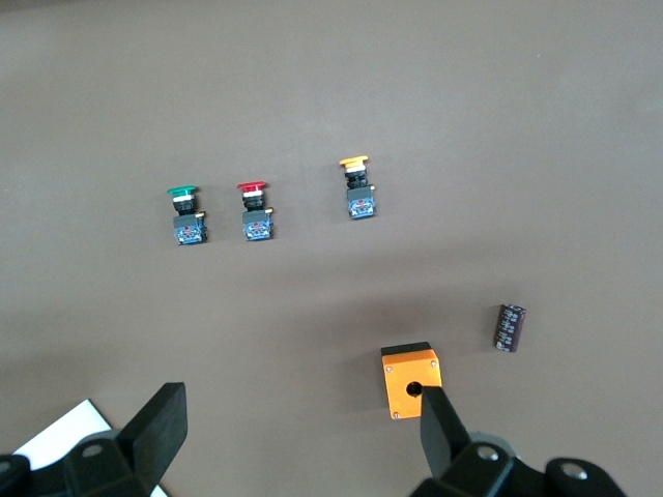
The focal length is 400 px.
<question>Distance, please: fingertips to the orange box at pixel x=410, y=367. (in inches)</question>
<answer>Something like 15.3 in.</answer>
